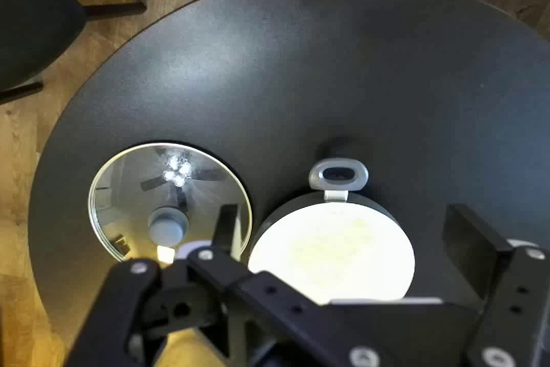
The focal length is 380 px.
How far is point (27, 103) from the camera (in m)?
1.258
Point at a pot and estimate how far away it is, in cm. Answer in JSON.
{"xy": [333, 245], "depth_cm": 63.6}
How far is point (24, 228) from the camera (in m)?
1.474
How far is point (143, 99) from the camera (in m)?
0.541
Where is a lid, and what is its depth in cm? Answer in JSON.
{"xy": [161, 188], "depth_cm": 60.0}
